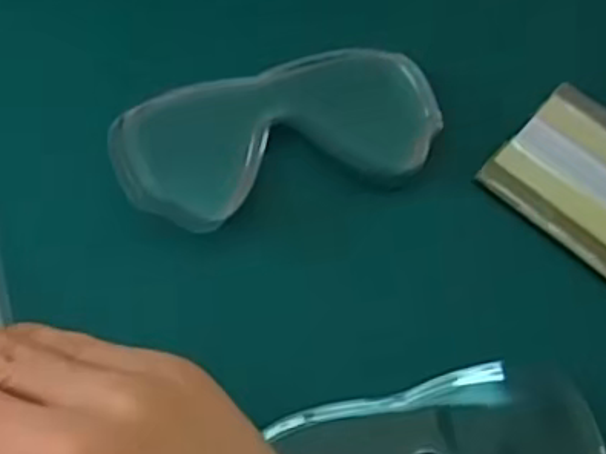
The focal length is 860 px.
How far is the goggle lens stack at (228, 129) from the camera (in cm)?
37.5
